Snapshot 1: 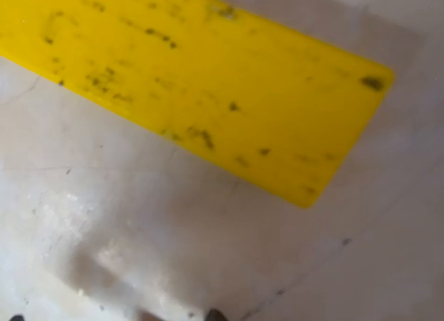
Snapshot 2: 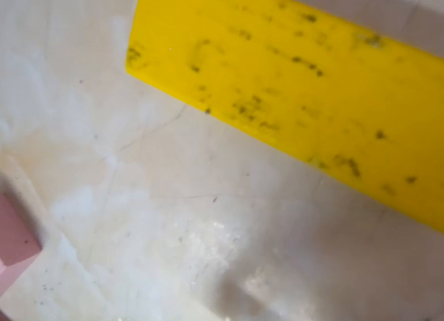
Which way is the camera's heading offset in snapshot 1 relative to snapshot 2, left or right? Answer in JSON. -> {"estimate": "right"}
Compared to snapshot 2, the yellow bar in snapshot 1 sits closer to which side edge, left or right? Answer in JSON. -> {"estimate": "left"}
